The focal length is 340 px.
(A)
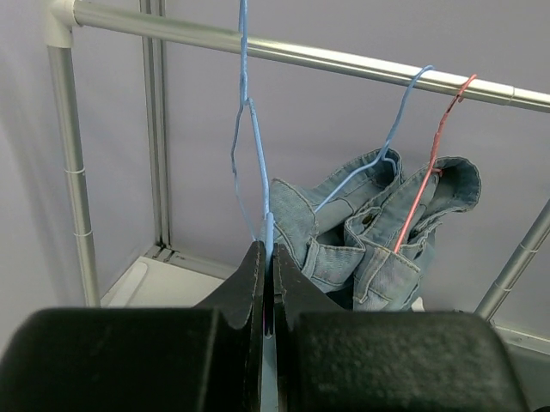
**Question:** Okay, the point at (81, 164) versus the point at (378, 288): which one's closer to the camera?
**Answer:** That's the point at (378, 288).

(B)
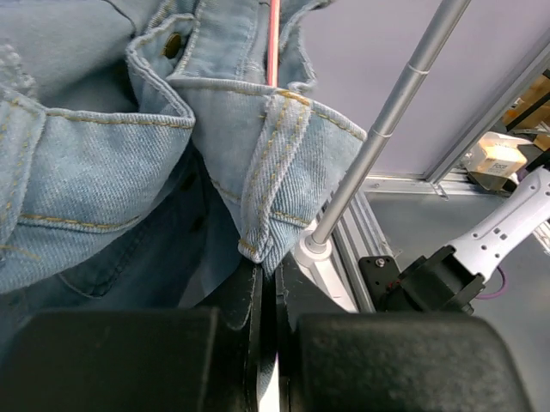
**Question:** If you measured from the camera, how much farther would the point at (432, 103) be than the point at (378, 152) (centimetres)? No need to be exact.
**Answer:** Depth difference is 24 cm.

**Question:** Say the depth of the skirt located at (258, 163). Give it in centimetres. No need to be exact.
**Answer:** About 11 cm.

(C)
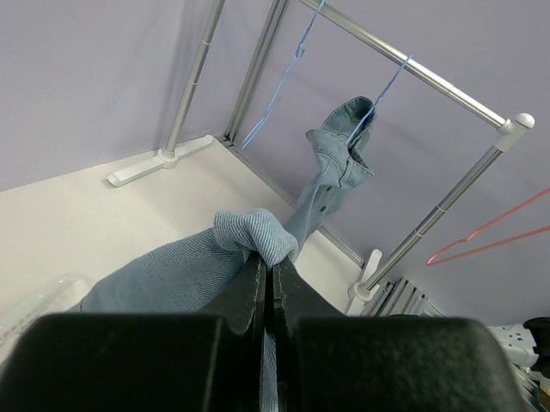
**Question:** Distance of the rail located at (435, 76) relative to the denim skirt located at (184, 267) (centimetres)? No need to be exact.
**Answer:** Around 57 cm.

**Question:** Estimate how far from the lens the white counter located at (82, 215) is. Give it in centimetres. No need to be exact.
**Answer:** About 71 cm.

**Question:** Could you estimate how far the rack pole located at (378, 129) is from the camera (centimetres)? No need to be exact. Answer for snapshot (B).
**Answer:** About 36 cm.

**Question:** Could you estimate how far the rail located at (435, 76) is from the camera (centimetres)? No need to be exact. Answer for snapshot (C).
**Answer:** The depth is 56 cm.

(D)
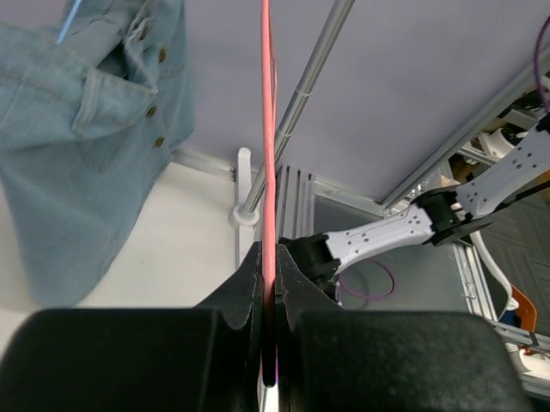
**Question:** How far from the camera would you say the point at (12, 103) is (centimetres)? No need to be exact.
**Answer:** Around 25 cm.

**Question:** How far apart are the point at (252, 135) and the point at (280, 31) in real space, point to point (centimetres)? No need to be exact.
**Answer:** 24 cm

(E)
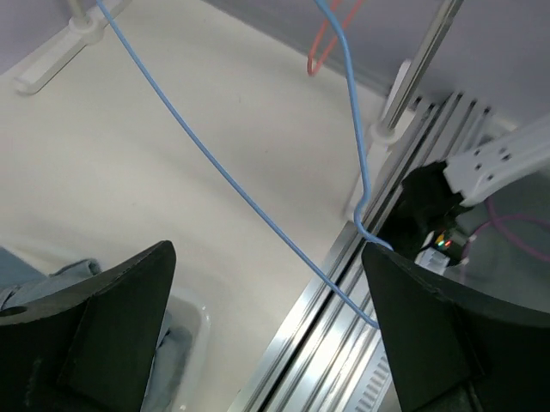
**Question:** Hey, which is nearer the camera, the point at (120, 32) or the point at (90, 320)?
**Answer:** The point at (90, 320), I think.

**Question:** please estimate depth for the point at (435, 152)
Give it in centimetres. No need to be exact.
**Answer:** 62 cm.

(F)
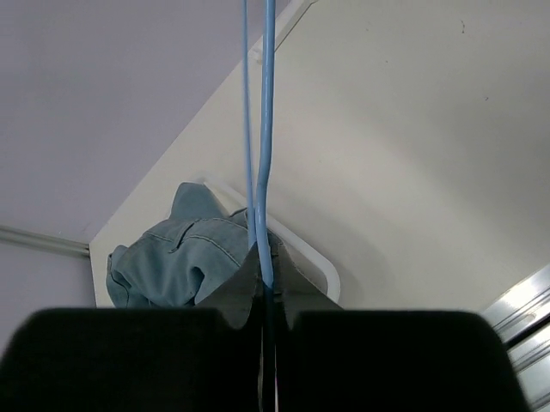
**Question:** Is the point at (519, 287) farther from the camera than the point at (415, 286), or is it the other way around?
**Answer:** Looks like the point at (415, 286).

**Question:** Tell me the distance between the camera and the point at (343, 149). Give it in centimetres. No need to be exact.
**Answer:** About 54 cm.

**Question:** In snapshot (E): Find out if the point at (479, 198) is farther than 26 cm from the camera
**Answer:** Yes

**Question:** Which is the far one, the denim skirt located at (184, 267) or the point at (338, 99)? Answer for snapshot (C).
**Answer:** The point at (338, 99), it's more distant.

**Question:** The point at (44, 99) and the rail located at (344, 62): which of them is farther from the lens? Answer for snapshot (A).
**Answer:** The point at (44, 99) is the farther one.

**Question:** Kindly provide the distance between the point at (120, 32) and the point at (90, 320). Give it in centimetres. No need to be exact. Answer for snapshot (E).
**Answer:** 78 cm

